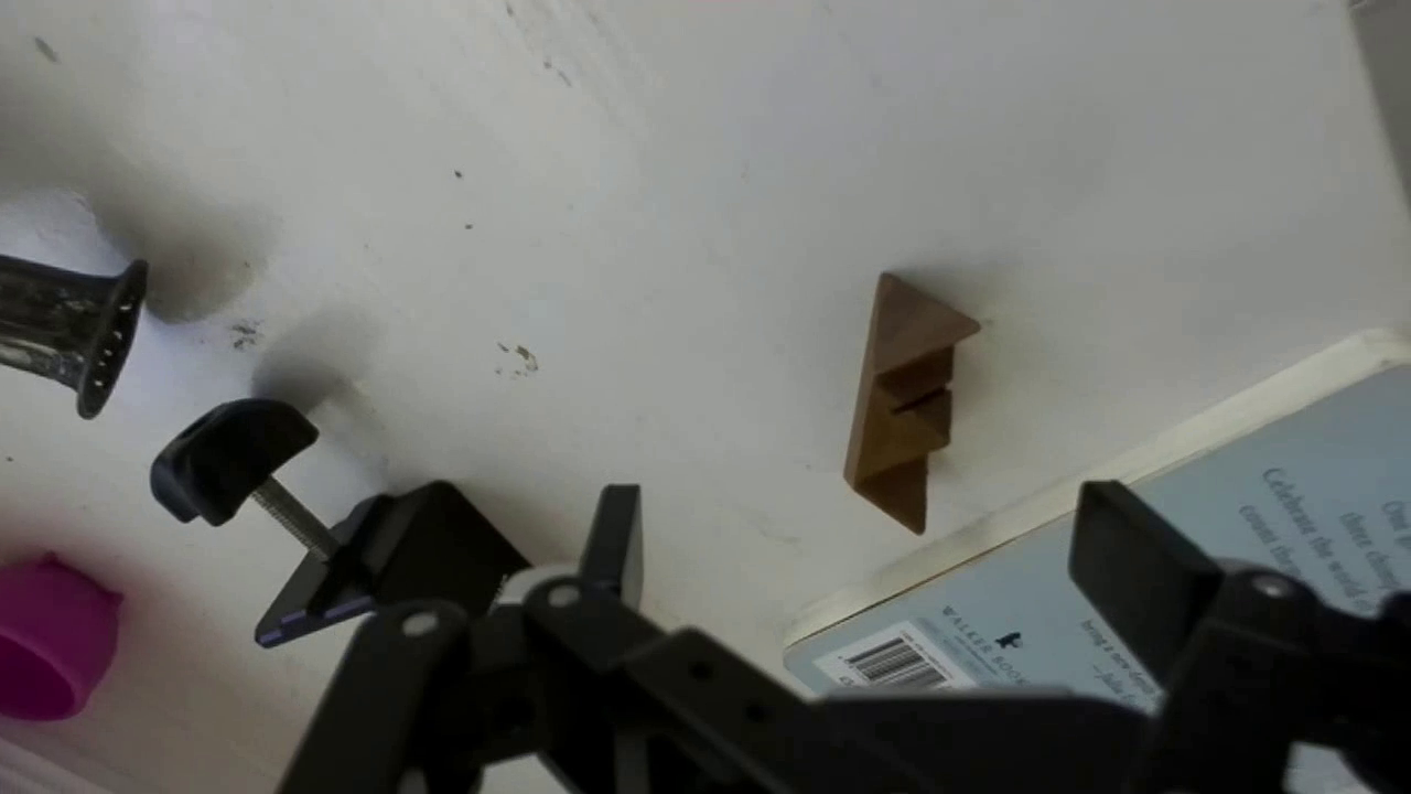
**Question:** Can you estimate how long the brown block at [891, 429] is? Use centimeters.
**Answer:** around 5.2 centimeters

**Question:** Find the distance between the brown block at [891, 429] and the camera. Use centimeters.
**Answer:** around 18.7 centimeters

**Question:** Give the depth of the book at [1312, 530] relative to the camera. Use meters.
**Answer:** around 0.214 meters

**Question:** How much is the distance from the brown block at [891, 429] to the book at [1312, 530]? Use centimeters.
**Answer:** around 12.4 centimeters

